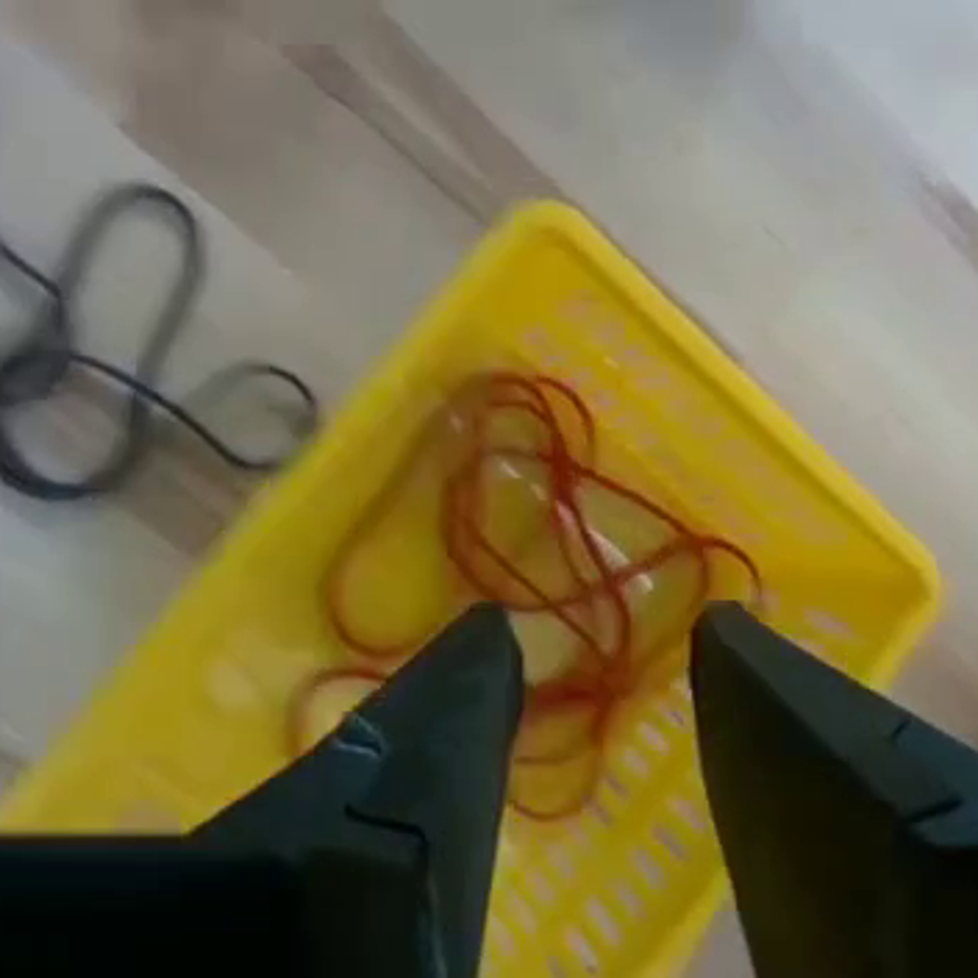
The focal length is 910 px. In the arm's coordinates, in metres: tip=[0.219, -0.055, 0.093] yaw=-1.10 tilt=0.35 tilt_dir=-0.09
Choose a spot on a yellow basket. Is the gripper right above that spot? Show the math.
Yellow basket: pixel (829, 545)
Where the gripper would land: (495, 544)
Offset right in the picture ≈ 0.065 m
Offset up in the picture ≈ 0.003 m
Picture right, in the arm's axes = (cos(yaw), sin(yaw)) = (cos(-1.10), sin(-1.10)) = (0.454, -0.891)
Picture up, in the arm's axes = (-sin(yaw), cos(yaw)) = (0.891, 0.454)
Move = offset right × picture right + offset up × picture up = 0.065 × (0.454, -0.891) + 0.003 × (0.891, 0.454) = (0.032, -0.057) m
Goal = tip + move = (0.219, -0.055) + (0.032, -0.057) = (0.251, -0.112) m
Distance to move = √(0.032² + (-0.057)²) = 0.065 m
Lined up (within 0.02 m)? 0.065 ≥ 0.02, so no
